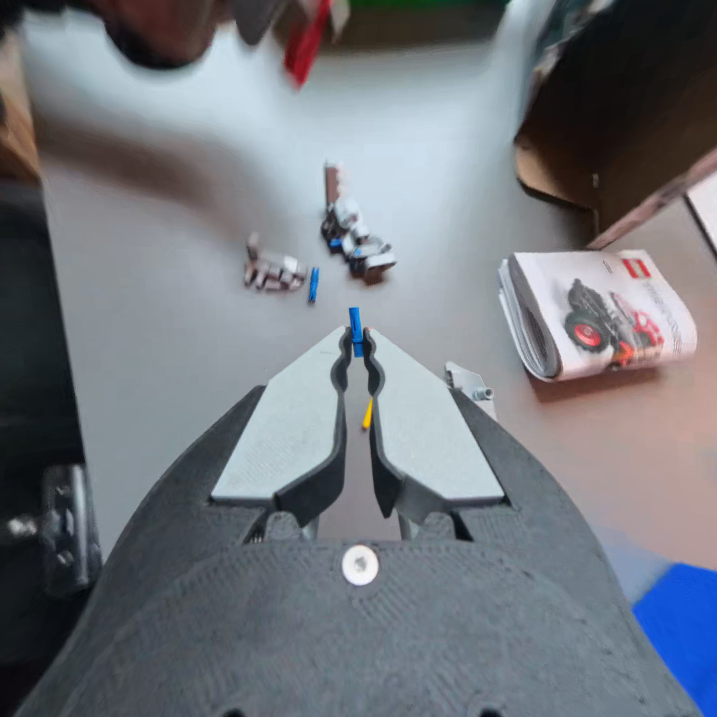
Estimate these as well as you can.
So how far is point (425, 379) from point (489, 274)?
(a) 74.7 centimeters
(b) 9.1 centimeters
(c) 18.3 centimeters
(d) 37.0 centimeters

(c) 18.3 centimeters

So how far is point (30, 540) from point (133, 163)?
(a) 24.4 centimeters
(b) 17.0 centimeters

(a) 24.4 centimeters

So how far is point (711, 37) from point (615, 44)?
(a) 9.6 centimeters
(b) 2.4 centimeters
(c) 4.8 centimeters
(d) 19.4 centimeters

(a) 9.6 centimeters

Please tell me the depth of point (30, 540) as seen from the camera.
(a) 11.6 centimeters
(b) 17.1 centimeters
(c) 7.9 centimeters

(b) 17.1 centimeters

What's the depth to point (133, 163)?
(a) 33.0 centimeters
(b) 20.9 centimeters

(b) 20.9 centimeters

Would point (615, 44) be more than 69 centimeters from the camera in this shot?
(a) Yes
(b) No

(b) No

